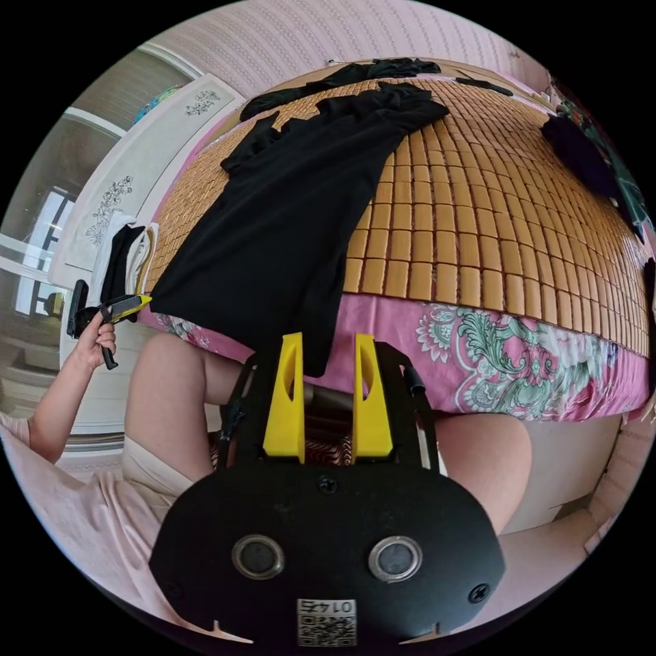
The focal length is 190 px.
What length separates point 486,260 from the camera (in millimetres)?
141

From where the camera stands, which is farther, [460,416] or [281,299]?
[281,299]

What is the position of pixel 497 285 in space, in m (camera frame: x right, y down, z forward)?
(0.161, -0.046, 0.135)

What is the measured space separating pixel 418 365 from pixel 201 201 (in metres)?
0.643

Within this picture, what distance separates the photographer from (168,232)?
470mm

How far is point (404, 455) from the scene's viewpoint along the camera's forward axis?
0.179 feet

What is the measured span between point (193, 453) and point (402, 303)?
0.391 m

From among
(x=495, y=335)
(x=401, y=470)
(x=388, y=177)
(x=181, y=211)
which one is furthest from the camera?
(x=181, y=211)

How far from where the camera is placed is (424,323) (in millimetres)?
164

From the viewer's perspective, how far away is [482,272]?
0.467 ft

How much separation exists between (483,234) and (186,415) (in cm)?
51.4

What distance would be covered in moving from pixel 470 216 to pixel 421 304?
12.2 centimetres

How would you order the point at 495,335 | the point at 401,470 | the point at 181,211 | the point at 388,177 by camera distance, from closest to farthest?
1. the point at 401,470
2. the point at 495,335
3. the point at 388,177
4. the point at 181,211

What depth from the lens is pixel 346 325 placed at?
19.2cm

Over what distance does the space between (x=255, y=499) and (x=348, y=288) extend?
186 mm

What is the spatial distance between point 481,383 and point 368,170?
0.934 feet

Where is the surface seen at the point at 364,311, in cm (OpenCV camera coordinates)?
(3.6, -2.2, 18.6)

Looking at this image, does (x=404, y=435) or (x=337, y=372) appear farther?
(x=337, y=372)

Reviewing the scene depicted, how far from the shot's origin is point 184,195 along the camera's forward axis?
49.9cm

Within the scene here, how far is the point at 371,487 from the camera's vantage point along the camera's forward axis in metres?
0.042

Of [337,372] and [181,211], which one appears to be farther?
[181,211]

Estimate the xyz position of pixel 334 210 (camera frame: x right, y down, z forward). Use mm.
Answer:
(8, -155, 212)

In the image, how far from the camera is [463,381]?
0.150 meters
